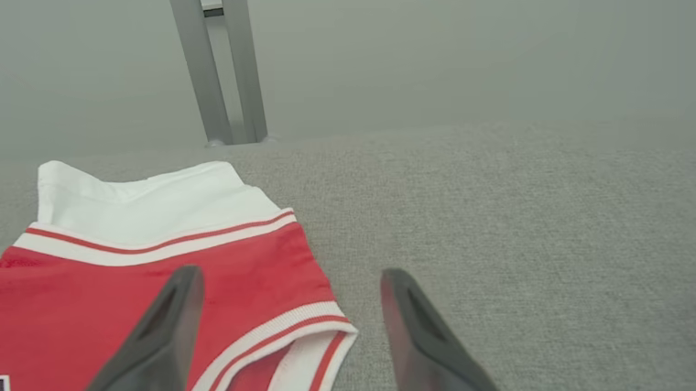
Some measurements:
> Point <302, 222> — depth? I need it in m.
Looks like 0.261 metres.
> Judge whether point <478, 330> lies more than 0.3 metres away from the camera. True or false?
false
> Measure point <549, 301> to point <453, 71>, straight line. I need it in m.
roughly 0.490 metres
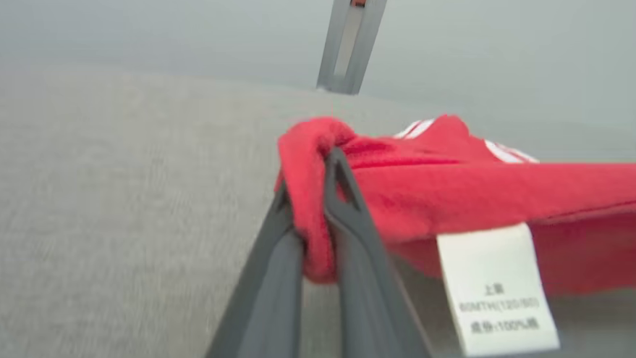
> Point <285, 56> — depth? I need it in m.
Looks like 0.684 metres.
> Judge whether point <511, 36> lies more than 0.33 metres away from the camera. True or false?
true
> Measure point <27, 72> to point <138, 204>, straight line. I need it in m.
roughly 0.227 metres
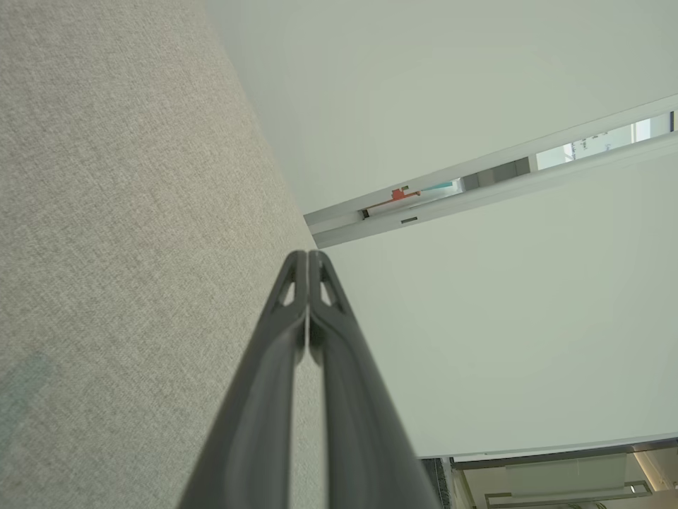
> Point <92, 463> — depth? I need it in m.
Looks like 0.135 metres.
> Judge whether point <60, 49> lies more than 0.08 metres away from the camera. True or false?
true
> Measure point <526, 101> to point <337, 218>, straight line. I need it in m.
roughly 0.420 metres
